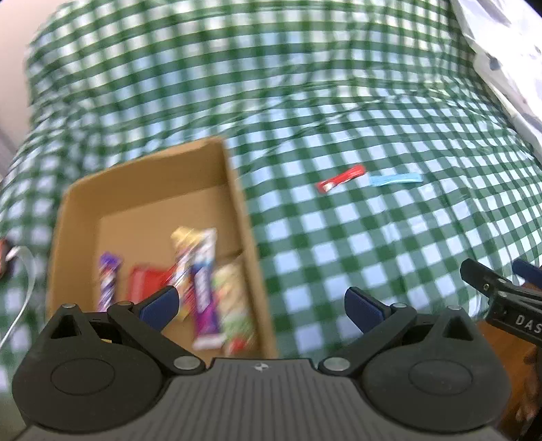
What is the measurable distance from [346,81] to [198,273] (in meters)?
0.553

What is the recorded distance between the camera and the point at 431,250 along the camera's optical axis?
0.348 metres

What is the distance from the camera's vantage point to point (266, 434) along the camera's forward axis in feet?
0.116

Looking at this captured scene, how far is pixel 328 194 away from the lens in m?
0.419

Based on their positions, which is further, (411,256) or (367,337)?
(411,256)

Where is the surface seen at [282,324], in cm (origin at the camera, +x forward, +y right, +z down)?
(31.9, 1.6, 13.8)

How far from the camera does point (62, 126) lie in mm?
403

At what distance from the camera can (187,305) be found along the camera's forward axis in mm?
299

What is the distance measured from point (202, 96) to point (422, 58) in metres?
0.627

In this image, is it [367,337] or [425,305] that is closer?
[367,337]

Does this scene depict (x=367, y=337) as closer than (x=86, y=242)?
Yes

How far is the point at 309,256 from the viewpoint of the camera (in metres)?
0.366

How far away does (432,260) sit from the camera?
340 millimetres

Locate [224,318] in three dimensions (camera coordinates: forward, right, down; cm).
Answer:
(27.3, -5.3, 11.2)

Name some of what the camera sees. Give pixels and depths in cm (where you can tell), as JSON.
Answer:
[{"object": "green-and-white checked cloth", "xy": [355, 244], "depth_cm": 36.9}, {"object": "open brown cardboard box", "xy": [152, 189], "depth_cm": 38.0}, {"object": "red packet", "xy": [144, 283], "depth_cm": 30.5}, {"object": "white cable", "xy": [25, 302]}, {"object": "purple wrapped bar", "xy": [108, 285], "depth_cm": 30.8}, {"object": "long purple-and-white bar", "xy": [203, 288], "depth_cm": 30.3}]

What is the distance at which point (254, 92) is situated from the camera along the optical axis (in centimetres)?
52.7

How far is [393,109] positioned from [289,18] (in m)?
0.325

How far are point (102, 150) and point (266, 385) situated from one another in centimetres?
61.7
